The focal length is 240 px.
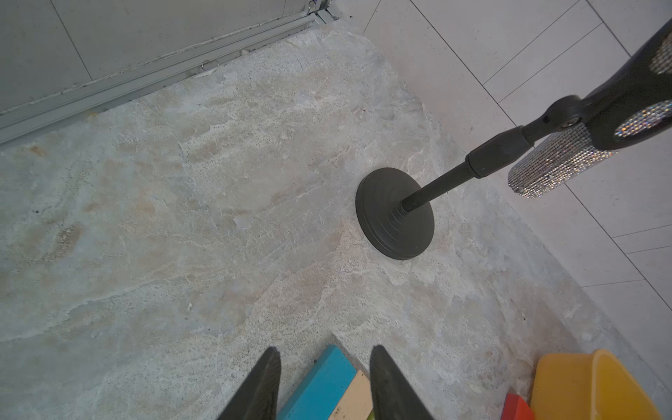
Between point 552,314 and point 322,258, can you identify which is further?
point 552,314

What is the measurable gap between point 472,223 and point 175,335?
386mm

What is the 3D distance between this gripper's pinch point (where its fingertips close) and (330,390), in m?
0.125

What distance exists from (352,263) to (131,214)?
198 millimetres

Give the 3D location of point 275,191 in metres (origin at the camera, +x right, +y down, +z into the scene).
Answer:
(-0.052, -0.027, 0.240)

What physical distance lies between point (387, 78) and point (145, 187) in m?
0.368

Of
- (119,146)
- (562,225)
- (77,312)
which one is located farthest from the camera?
(562,225)

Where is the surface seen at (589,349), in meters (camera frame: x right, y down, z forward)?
(0.428, 0.195, 0.380)

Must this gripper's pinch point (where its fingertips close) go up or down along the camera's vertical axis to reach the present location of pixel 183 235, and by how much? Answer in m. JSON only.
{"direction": "up", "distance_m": 0.039}

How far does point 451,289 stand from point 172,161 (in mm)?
334

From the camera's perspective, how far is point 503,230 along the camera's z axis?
0.384 meters

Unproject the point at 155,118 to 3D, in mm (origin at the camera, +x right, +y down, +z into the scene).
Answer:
(-156, -87, 214)

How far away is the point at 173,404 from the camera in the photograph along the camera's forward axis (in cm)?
16.0

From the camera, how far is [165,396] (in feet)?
0.522

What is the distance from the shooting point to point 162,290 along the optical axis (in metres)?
0.177

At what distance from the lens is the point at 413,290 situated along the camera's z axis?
271 millimetres

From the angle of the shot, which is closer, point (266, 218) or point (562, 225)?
point (266, 218)

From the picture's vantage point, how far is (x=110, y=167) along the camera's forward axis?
0.615ft

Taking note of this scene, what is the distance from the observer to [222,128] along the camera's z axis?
23.8cm

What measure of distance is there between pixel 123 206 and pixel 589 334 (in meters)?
0.662

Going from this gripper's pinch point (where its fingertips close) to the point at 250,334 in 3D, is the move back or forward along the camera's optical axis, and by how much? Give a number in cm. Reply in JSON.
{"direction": "forward", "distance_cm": 9.6}

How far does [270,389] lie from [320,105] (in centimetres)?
29.6

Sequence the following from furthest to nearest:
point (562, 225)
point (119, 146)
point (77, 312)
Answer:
point (562, 225)
point (119, 146)
point (77, 312)

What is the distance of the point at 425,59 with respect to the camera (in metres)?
0.387

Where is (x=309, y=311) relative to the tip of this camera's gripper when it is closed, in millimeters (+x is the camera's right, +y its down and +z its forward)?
(-16, 28, 121)

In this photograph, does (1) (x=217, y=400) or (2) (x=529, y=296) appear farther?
(2) (x=529, y=296)

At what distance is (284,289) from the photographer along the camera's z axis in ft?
0.700
